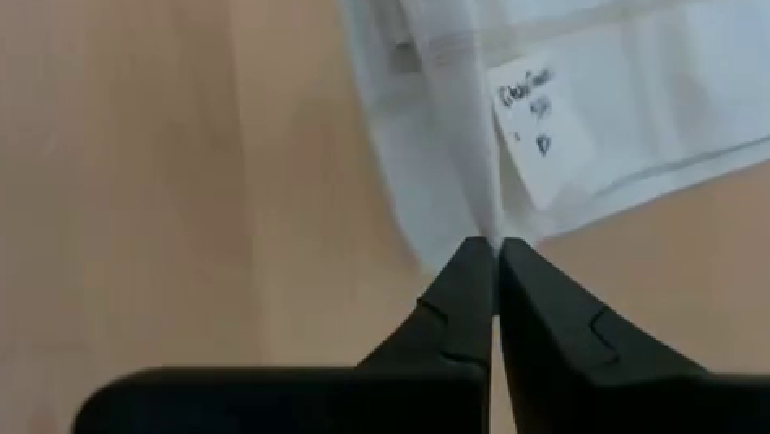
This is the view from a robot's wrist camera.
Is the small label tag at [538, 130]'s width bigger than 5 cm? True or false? false
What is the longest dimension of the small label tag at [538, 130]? 42 mm
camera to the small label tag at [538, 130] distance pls 159 mm
